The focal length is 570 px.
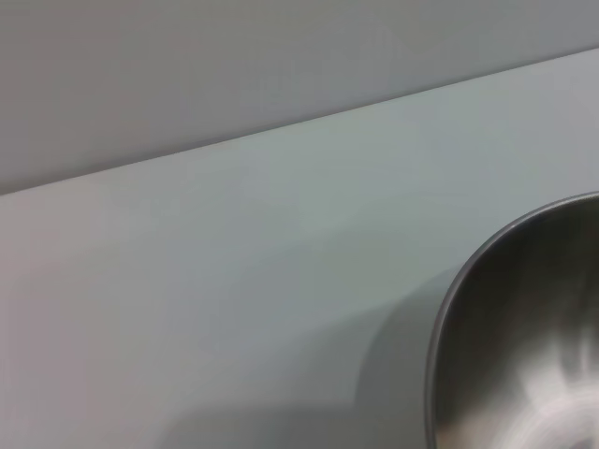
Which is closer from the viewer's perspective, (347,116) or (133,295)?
(133,295)

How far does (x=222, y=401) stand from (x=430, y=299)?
120 millimetres

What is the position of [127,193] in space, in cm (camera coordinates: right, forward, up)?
(-10.3, 35.7, 2.1)

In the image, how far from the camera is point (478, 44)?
399mm

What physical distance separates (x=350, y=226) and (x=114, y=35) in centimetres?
16.8

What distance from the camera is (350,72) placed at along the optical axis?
0.38 m

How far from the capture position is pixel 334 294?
308 millimetres

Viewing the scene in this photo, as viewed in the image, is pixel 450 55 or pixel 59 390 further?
pixel 450 55

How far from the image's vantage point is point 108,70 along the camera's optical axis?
1.041 feet

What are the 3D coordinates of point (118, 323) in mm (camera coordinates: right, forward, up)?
(-92, 301, -51)

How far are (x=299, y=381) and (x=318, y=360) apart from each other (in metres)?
0.01

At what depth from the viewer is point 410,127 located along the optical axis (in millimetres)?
392

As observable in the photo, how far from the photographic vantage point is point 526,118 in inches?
15.60

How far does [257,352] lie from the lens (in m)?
0.29

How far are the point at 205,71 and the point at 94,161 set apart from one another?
0.09 m

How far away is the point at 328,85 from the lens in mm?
378

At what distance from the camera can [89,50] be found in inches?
12.07

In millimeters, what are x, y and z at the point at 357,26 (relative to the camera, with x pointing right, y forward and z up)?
(39, 350, 123)

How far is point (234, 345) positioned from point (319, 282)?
0.191ft

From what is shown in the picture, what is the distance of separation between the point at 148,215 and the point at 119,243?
2.5 cm
